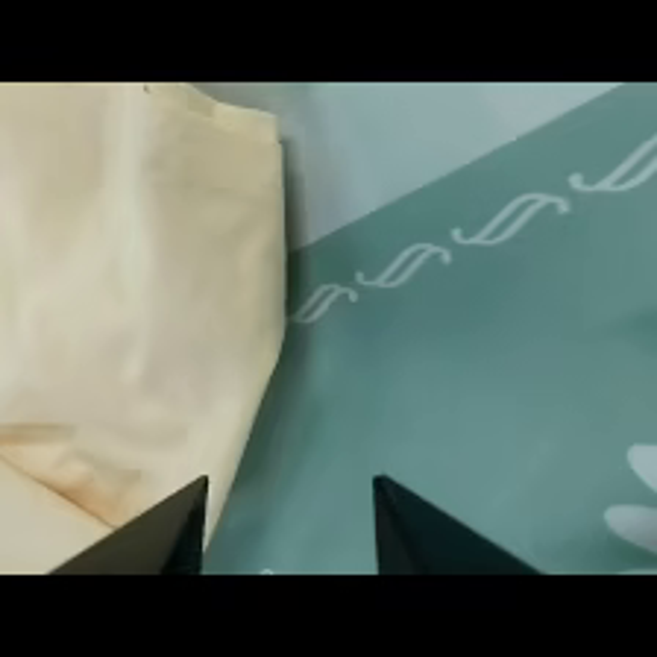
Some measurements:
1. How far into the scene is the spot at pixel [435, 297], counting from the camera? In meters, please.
Approximately 0.207 meters.
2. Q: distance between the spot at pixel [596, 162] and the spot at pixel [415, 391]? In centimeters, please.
Approximately 8.6 centimeters.
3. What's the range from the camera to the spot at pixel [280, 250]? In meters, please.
Approximately 0.232 meters.
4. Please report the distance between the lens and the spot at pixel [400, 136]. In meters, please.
Approximately 0.200 meters.
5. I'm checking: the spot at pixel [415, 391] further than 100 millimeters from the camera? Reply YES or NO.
YES.
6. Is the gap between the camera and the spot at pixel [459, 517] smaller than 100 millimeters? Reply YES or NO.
NO.
